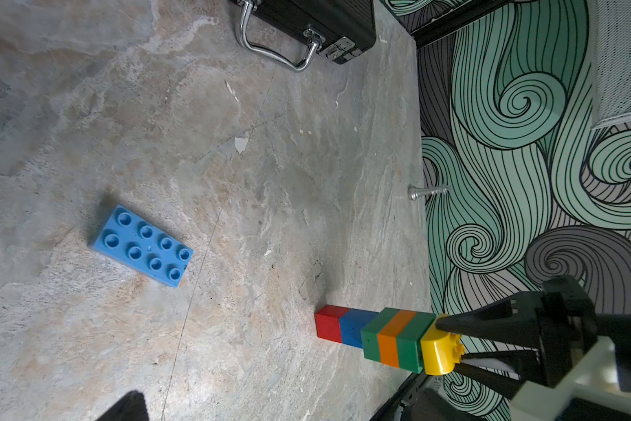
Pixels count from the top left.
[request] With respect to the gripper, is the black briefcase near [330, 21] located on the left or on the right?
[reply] Compared with the jaws, the black briefcase is off to the right.
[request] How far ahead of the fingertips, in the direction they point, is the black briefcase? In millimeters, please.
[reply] Looking down the gripper's axis, the fingertips are behind the black briefcase by 331 mm.
